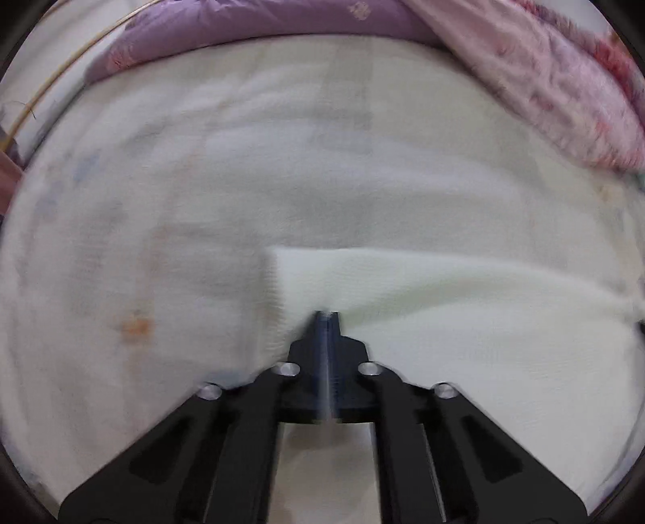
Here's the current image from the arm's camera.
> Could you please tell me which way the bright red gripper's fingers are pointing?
The gripper is actually black; its fingers point upward in the image.
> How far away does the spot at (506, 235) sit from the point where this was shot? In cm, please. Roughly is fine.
16
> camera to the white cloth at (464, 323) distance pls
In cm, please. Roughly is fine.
14
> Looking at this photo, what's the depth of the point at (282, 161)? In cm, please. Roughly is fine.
18
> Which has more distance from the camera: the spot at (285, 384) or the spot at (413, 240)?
spot at (413, 240)
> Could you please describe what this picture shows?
A black gripper reaches over a white cloth lying on a pale, faintly patterned fabric surface, with purple and pink fabrics along the top edge.
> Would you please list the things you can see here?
I can see a black gripper, a white cloth, a pale stained fabric surface, a purple fabric and pink patterned fabric.
